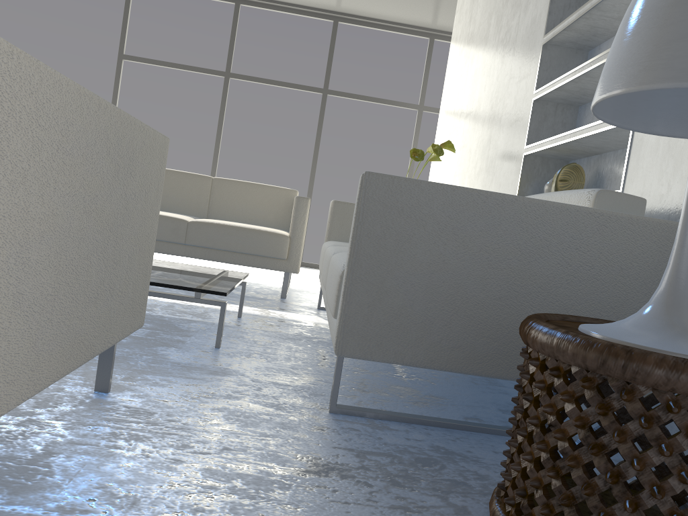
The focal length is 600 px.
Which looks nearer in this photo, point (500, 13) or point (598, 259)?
point (598, 259)

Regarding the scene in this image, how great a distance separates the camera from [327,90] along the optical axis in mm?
5845

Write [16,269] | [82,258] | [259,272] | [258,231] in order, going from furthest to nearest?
[259,272] → [258,231] → [82,258] → [16,269]

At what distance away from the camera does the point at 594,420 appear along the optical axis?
2.69 ft

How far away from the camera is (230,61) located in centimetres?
577

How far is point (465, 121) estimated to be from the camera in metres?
3.97

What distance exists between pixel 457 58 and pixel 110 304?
400 centimetres

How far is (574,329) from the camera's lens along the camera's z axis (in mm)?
985

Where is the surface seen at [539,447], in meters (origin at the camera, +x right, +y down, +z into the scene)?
(0.29, 0.28, 0.89)

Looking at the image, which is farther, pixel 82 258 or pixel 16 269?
pixel 82 258

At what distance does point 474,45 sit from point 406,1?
147cm

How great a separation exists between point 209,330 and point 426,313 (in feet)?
3.53

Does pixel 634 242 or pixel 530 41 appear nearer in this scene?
pixel 634 242

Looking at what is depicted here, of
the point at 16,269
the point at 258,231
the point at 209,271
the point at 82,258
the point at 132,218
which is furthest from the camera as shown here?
the point at 258,231

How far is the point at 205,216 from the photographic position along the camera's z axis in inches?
155

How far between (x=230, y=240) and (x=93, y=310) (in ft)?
7.72

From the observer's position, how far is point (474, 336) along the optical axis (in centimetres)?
141

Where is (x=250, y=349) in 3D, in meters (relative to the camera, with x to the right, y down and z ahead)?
(-0.31, 0.31, 2.00)

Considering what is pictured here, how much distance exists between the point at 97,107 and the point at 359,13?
5282 mm

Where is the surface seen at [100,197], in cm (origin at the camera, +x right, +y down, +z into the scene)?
(-39, -10, 96)

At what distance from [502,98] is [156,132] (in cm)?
241

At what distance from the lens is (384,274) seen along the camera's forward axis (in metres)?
1.39

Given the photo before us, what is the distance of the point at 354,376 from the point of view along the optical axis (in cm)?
186
